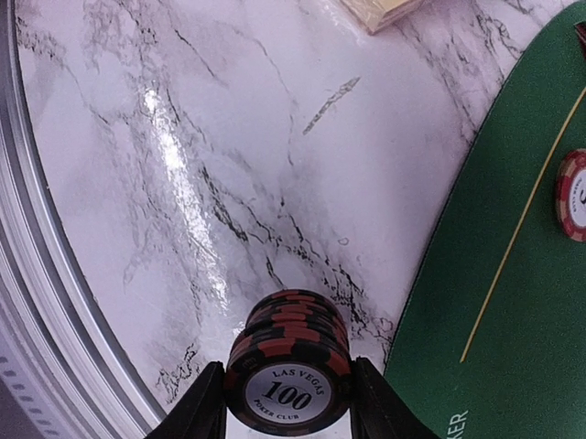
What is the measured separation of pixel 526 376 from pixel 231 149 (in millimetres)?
189

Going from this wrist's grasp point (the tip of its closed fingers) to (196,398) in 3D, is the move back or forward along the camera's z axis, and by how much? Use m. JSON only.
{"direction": "back", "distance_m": 0.024}

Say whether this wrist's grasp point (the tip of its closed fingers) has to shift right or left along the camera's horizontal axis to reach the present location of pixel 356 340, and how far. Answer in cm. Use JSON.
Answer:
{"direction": "right", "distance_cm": 2.8}

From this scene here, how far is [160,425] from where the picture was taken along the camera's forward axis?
0.189 ft

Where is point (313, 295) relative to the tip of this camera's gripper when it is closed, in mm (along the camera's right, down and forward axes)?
(9, -23, 20)

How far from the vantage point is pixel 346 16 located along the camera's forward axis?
0.098 meters

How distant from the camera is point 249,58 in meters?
0.101

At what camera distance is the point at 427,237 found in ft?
0.366

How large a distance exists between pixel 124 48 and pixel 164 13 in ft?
0.068

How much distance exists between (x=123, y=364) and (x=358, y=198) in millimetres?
130

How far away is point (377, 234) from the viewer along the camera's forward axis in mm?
112

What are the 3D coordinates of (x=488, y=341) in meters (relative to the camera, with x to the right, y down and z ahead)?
(0.094, 0.058, 0.118)

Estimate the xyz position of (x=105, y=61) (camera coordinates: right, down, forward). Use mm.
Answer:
(-72, -62, 101)

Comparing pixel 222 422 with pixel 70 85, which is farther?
pixel 70 85

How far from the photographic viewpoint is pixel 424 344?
118mm

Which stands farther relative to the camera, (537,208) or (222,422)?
(537,208)

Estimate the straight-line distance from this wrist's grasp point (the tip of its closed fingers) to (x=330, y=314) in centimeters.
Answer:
2.7

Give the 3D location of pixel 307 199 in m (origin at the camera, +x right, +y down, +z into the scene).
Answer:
(0.007, -0.006, 0.110)

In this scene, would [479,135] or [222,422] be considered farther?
[479,135]

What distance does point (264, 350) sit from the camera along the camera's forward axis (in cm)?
8.0

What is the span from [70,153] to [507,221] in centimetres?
18.3

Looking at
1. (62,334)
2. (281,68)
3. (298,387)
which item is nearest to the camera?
(298,387)

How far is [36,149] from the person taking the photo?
0.108m

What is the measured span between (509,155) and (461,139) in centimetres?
2.4

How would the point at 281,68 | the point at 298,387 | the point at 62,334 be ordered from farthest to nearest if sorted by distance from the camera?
the point at 62,334 → the point at 281,68 → the point at 298,387

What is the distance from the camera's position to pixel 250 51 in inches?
3.97

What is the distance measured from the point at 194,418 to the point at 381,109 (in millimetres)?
110
